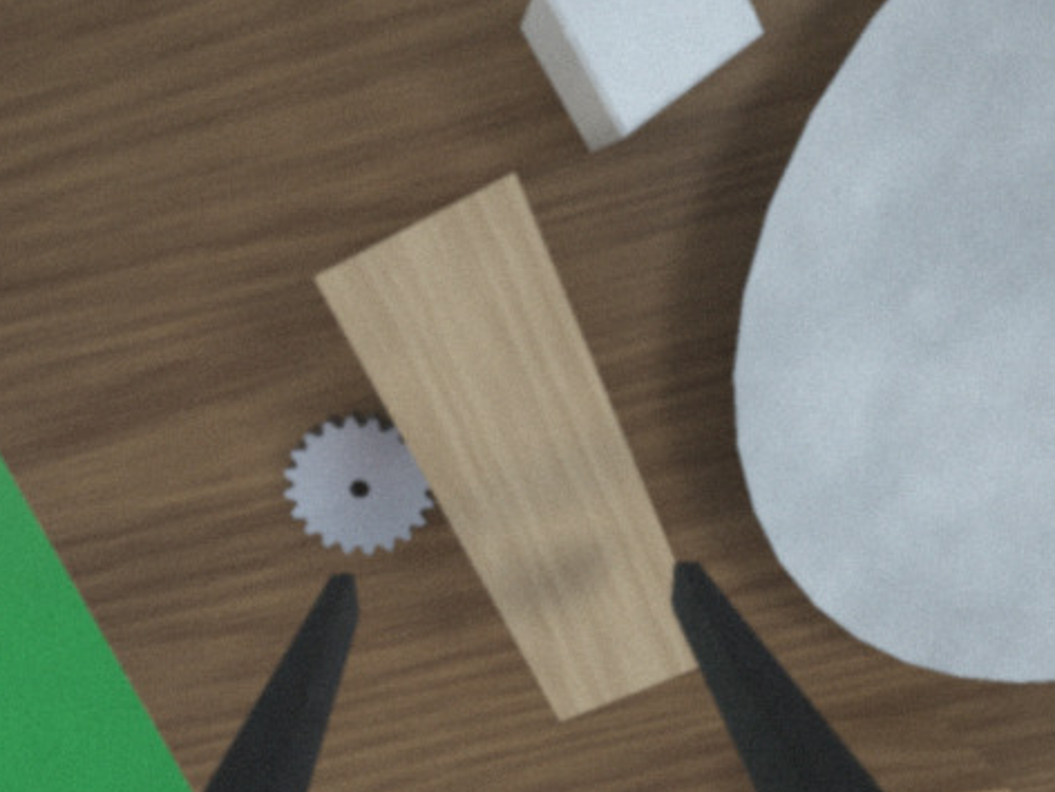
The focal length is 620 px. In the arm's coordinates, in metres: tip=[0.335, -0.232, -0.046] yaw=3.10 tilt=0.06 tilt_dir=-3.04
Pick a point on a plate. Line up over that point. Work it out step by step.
Plate: at (986, 314)
Spot straight below the gripper: (506, 552)
Error right in the image ≈ 0.130 m
Error up in the image ≈ 0.036 m
Image right, in the arm's axes = (cos(yaw), sin(yaw)) = (cos(3.10), sin(3.10)) = (-0.999, 0.042)
Image up, in the arm's axes = (-sin(yaw), cos(yaw)) = (-0.042, -0.999)
Move = error right × image right + error up × image up = 0.130 × (-0.999, 0.042) + 0.036 × (-0.042, -0.999) = (-0.131, -0.031) m
New position = tip + move = (0.335, -0.232) + (-0.131, -0.031) = (0.204, -0.263) m
Distance to move = √((-0.131)² + (-0.031)²) = 0.135 m
Already lined up (within 0.02 m)? 0.135 ≥ 0.02, so no
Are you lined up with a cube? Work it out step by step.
Cube: at (638, 23)
Spot straight below the gripper: (506, 552)
Error right in the image ≈ 0.028 m
Error up in the image ≈ 0.098 m
Image right, in the arm's axes = (cos(yaw), sin(yaw)) = (cos(3.10), sin(3.10)) = (-0.999, 0.042)
Image up, in the arm's axes = (-sin(yaw), cos(yaw)) = (-0.042, -0.999)
Move = error right × image right + error up × image up = 0.028 × (-0.999, 0.042) + 0.098 × (-0.042, -0.999) = (-0.032, -0.097) m
New position = tip + move = (0.335, -0.232) + (-0.032, -0.097) = (0.303, -0.329) m
Distance to move = √((-0.032)² + (-0.097)²) = 0.102 m
Lined up (within 0.02 m)? 0.102 ≥ 0.02, so no
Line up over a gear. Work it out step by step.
Gear: at (349, 502)
Spot straight below the gripper: (506, 552)
Error right in the image ≈ -0.040 m
Error up in the image ≈ -0.003 m
Image right, in the arm's axes = (cos(yaw), sin(yaw)) = (cos(3.10), sin(3.10)) = (-0.999, 0.042)
Image up, in the arm's axes = (-sin(yaw), cos(yaw)) = (-0.042, -0.999)
Move = error right × image right + error up × image up = -0.040 × (-0.999, 0.042) + (-0.003) × (-0.042, -0.999) = (0.040, 0.001) m
New position = tip + move = (0.335, -0.232) + (0.040, 0.001) = (0.375, -0.231) m
Distance to move = √(0.040² + 0.001²) = 0.040 m
Already lined up (within 0.02 m)? 0.040 ≥ 0.02, so no
